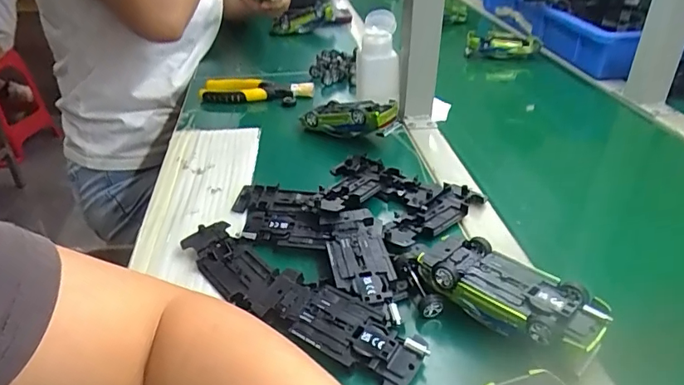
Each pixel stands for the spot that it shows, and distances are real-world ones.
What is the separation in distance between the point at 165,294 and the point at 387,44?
0.477m

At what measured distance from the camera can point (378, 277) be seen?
386 millimetres

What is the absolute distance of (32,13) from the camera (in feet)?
6.597

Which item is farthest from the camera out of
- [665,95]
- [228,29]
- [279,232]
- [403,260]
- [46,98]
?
[46,98]

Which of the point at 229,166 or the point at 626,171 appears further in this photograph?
the point at 626,171

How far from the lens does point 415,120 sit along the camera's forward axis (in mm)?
662

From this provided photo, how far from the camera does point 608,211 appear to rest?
83.8cm

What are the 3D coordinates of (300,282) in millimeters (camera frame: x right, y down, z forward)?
(-33, 70, 386)

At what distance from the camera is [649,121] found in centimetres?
69.0

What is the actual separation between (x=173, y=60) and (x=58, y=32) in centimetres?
18.5

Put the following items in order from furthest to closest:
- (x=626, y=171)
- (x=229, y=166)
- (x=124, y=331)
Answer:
(x=626, y=171), (x=229, y=166), (x=124, y=331)

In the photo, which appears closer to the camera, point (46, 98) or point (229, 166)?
point (229, 166)

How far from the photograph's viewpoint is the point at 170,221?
48.3 centimetres

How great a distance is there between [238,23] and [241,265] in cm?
82.5

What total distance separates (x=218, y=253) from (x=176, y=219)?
8.0 centimetres

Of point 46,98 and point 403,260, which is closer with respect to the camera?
point 403,260

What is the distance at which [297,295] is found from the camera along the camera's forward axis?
0.370 m

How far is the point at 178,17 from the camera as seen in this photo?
2.305ft

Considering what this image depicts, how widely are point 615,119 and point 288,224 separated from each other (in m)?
0.559

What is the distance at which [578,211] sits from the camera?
863 mm

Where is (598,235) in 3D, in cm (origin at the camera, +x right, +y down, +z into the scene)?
(44.5, 7.4, 85.9)

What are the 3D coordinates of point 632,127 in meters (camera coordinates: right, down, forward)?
(0.427, -0.096, 0.729)

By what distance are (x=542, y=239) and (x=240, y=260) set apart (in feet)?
2.227
